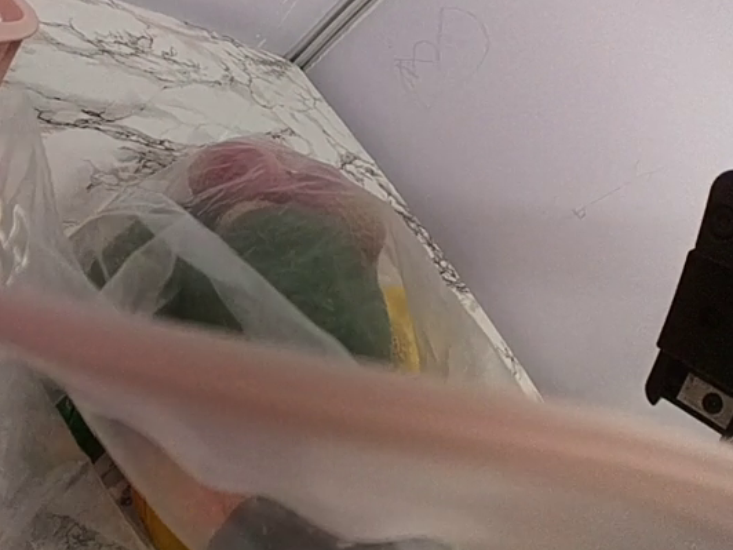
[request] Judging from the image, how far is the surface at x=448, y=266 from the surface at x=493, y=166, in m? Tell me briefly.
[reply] About 0.152 m, straight-line.
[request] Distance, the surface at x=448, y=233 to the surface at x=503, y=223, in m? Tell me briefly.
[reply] ~0.079 m
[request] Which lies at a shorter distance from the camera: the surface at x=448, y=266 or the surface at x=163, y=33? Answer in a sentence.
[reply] The surface at x=163, y=33 is nearer the lens.
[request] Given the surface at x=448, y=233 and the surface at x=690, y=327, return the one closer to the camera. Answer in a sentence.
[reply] The surface at x=690, y=327 is in front.
